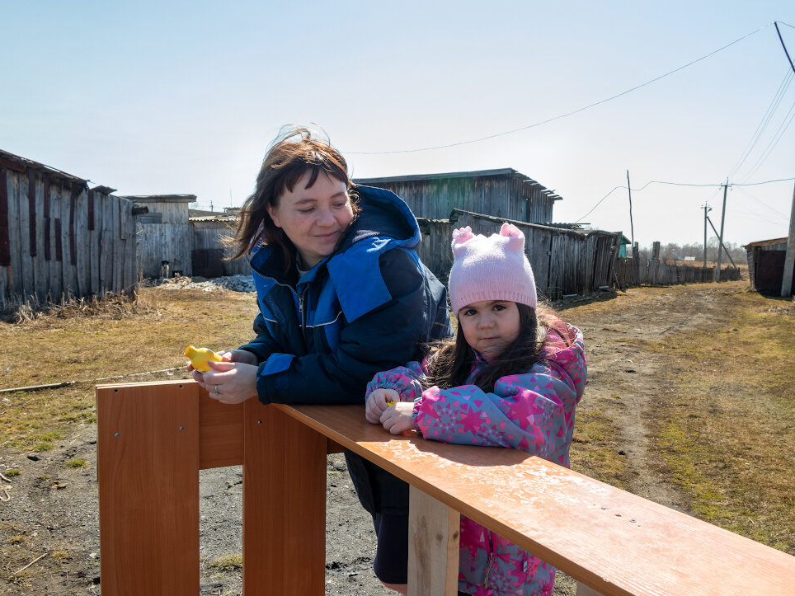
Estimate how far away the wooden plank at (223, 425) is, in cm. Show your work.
Opposite edges: (202, 390), (202, 469)
Physical span ~ 26.7 cm
Apparent span = 469 - 390 = 79 px
Focal length ~ 610 px
Depth = focal length * physical span / apparent span = 610 * 26.7 / 79 = 206.2 cm
